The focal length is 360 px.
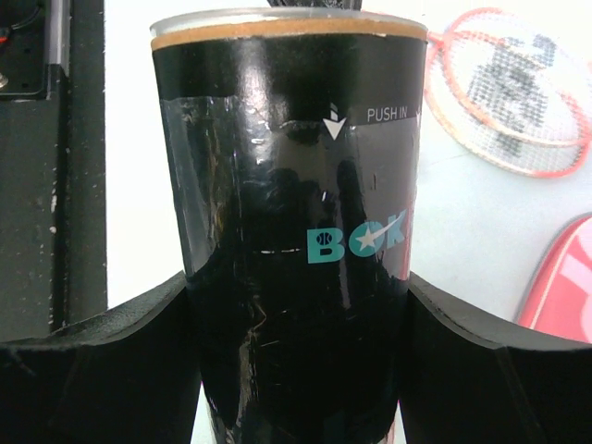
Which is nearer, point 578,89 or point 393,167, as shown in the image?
point 393,167

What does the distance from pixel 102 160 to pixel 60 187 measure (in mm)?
44

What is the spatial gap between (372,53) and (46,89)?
396 mm

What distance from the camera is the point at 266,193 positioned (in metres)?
0.074

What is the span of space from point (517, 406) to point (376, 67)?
66mm

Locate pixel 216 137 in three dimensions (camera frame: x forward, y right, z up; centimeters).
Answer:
(7.3, -1.7, 1.8)

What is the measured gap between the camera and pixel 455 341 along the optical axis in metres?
0.078

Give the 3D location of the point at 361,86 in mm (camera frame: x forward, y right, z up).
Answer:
(71, 12, 27)

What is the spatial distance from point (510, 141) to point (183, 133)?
0.474 metres

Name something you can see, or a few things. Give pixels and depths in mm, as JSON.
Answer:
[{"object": "long black tube", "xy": [288, 232], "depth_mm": 77}]

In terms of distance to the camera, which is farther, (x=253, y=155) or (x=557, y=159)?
(x=557, y=159)

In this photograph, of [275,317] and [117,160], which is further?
[117,160]

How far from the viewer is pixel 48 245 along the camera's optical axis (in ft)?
1.012

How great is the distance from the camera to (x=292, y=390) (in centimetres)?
8.9

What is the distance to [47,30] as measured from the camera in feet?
1.208

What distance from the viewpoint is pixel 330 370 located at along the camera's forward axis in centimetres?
8.8

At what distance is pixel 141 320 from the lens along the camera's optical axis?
3.33 inches

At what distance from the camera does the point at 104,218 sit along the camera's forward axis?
13.03 inches
